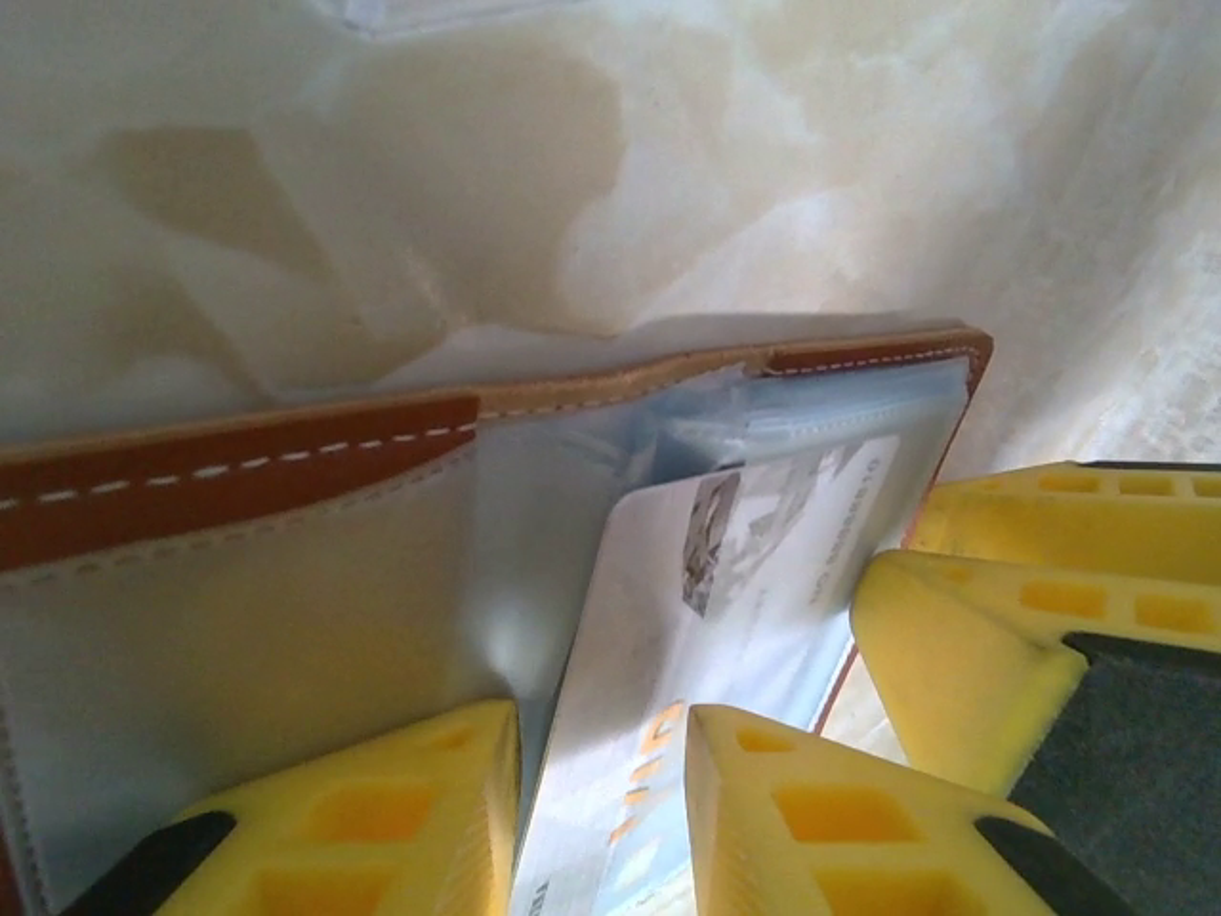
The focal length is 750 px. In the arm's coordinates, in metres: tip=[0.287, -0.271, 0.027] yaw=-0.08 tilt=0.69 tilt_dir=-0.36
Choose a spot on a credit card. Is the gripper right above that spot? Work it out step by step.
Credit card: pixel (733, 554)
Going straight down, the gripper lands at: (590, 723)
Offset right in the image ~ 0.022 m
Offset up in the image ~ 0.018 m
Image right, in the arm's axes = (cos(yaw), sin(yaw)) = (cos(-0.08), sin(-0.08)) = (0.997, -0.080)
Image up, in the arm's axes = (-sin(yaw), cos(yaw)) = (0.080, 0.997)
Move = offset right * image right + offset up * image up = 0.022 * (0.997, -0.080) + 0.018 * (0.080, 0.997) = (0.023, 0.016) m
Target = tip + move = (0.287, -0.271) + (0.023, 0.016) = (0.310, -0.255) m
Distance to move = sqrt(0.023**2 + 0.016**2) = 0.028 m
Lined up (within 0.02 m)? 0.028 >= 0.02, so no
